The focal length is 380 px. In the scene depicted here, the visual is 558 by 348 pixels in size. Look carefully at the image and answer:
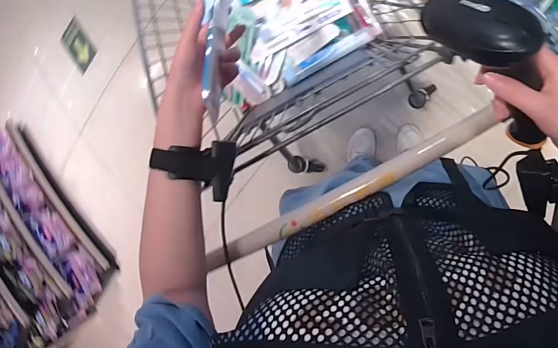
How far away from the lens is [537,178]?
28.9cm

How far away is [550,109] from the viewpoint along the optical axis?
23.4 centimetres

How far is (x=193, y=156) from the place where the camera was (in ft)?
1.374

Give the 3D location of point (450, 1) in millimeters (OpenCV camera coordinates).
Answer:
(131, -135, 252)

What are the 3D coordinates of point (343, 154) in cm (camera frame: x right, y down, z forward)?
(23.5, -7.1, 136.7)

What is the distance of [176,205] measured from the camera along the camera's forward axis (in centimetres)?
39.0

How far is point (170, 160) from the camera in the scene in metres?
0.403

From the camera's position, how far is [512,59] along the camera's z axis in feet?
0.744

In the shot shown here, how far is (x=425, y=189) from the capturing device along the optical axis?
412 millimetres

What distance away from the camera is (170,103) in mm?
412

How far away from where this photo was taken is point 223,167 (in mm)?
436
